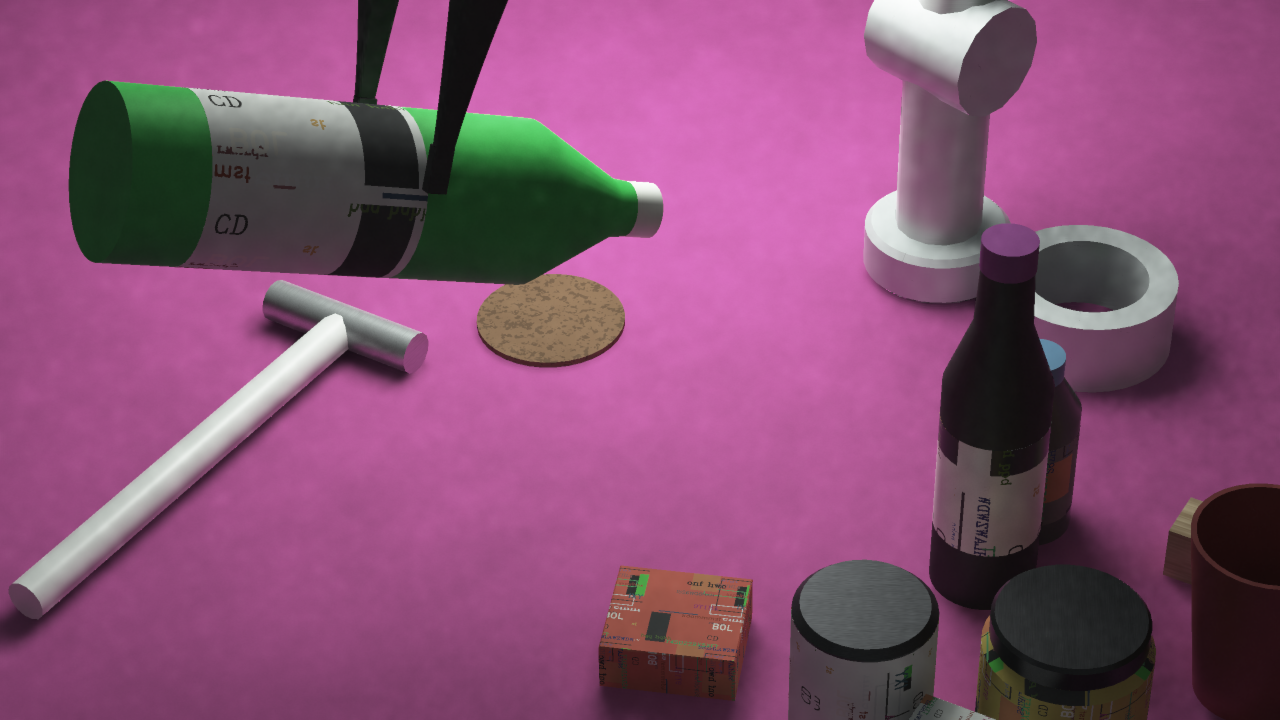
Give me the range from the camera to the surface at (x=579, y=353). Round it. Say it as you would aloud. One hundred seventy centimetres.
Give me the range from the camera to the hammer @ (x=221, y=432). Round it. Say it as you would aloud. One hundred sixty-one centimetres.
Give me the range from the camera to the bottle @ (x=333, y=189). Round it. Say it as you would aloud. One hundred thirty-two centimetres.
